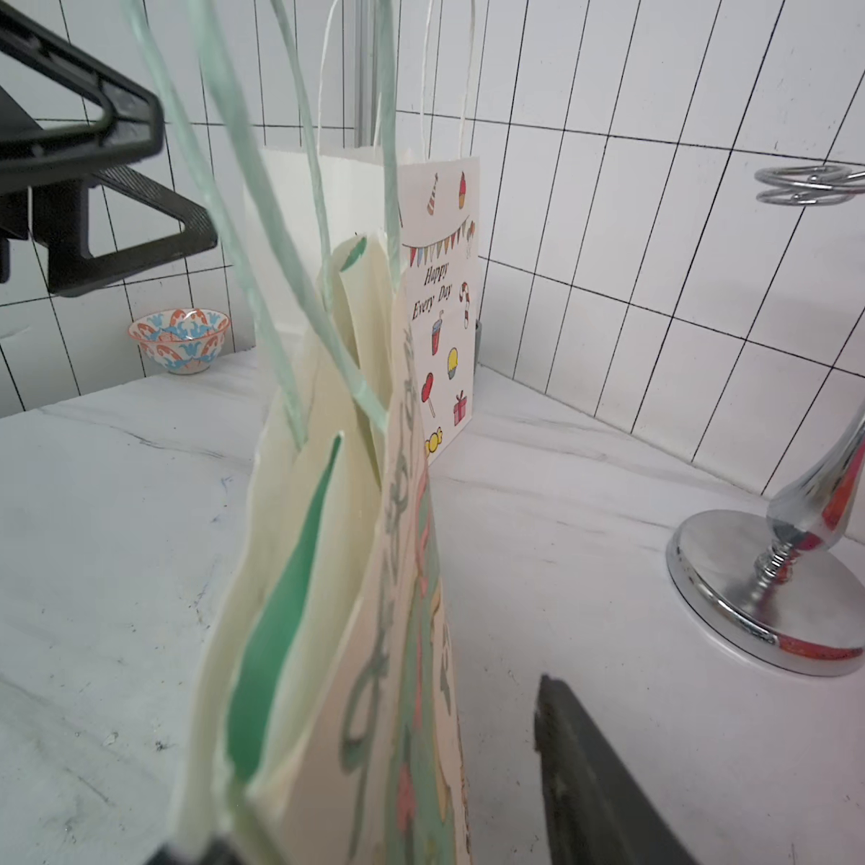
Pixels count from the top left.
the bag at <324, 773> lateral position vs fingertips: left 0.009 m
